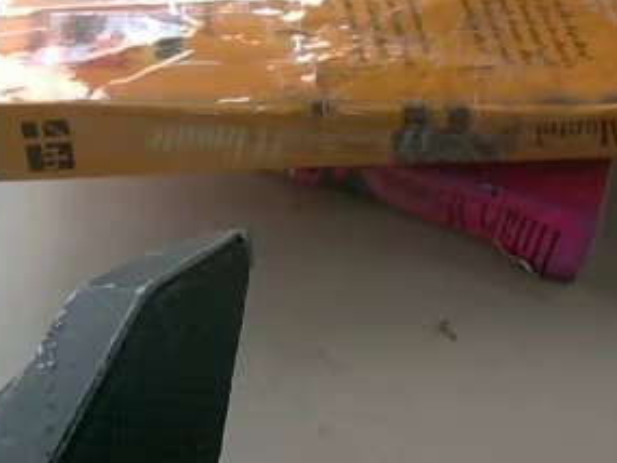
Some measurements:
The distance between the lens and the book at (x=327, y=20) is 25.4 cm.
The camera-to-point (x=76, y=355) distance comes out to 7.2 cm.
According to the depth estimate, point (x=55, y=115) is 21.4 cm from the camera.
